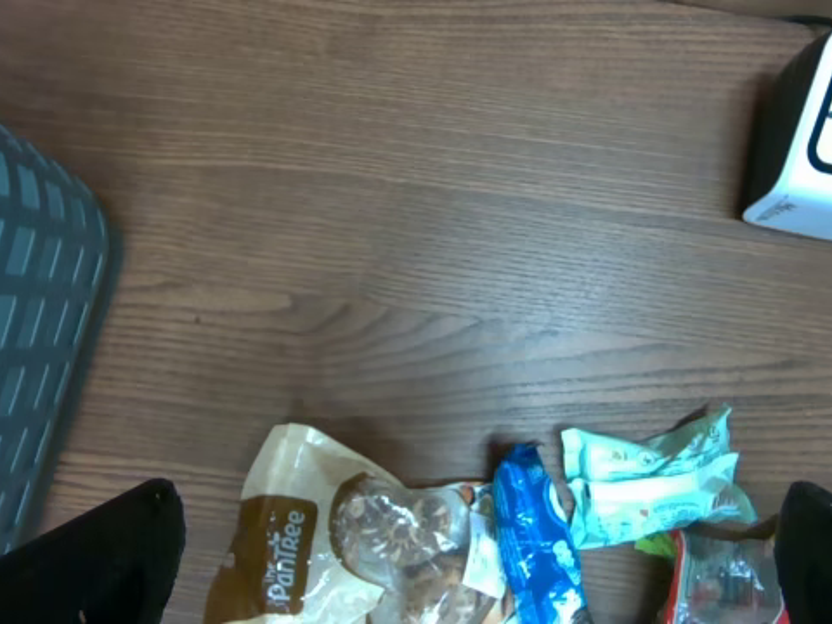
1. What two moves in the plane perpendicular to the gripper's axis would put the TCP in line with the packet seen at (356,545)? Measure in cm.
You'd move 7 centimetres to the left and 21 centimetres down.
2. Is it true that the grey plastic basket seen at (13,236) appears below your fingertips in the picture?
No.
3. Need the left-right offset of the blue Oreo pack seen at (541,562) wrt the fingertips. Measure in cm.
Estimate: 4 centimetres to the right.
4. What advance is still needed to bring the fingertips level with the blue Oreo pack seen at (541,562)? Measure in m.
0.18 metres.
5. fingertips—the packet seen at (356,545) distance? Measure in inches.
Approximately 11 inches.
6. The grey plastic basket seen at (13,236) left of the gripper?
Yes
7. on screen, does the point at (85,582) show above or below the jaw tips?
The point at (85,582) appears below the jaw tips in the image.
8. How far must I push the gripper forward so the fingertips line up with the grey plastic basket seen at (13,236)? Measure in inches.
That'd be 7 inches.
